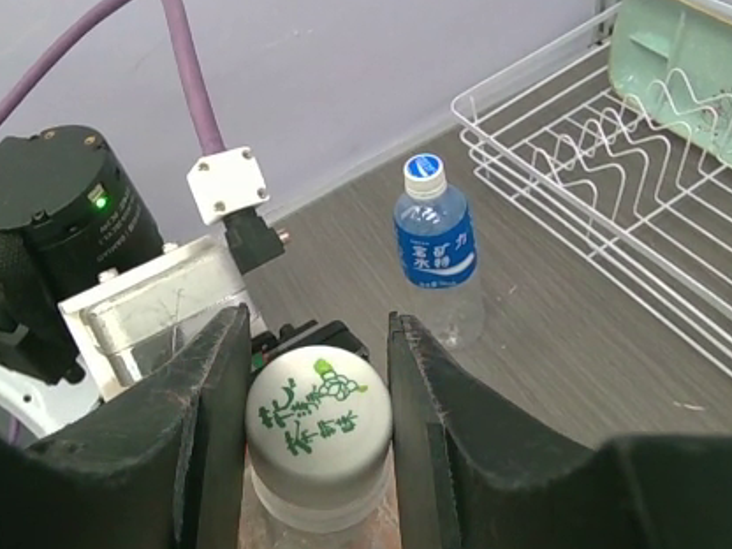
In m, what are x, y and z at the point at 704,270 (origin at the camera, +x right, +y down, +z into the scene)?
(0.311, -0.005, 0.645)

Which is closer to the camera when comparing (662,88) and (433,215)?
(433,215)

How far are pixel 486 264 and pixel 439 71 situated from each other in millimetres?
304

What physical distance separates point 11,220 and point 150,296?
0.079 metres

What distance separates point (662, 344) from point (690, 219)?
0.144 m

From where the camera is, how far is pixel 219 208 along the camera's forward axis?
20.2 cm

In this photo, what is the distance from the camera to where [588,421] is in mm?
589

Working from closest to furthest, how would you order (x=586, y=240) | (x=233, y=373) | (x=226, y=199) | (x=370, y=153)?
(x=233, y=373), (x=226, y=199), (x=586, y=240), (x=370, y=153)

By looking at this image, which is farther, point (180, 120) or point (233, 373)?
point (180, 120)

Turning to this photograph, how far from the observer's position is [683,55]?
71.3cm

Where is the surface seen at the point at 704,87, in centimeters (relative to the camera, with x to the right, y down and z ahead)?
(34.4, -19.1, 70.6)

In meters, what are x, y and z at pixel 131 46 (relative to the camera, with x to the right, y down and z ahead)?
(-0.235, -0.227, 0.667)

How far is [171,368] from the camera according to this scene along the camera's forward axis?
10.7cm

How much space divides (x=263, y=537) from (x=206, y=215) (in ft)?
0.309

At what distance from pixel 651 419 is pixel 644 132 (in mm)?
343

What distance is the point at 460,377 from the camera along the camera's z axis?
106mm

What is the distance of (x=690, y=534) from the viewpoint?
34 mm

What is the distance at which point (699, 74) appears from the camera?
70.5cm

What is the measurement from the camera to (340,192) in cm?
82.1

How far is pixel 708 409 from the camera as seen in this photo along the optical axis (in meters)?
0.576

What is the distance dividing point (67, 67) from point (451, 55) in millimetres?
465

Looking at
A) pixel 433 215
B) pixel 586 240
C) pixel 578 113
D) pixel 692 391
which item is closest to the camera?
pixel 433 215
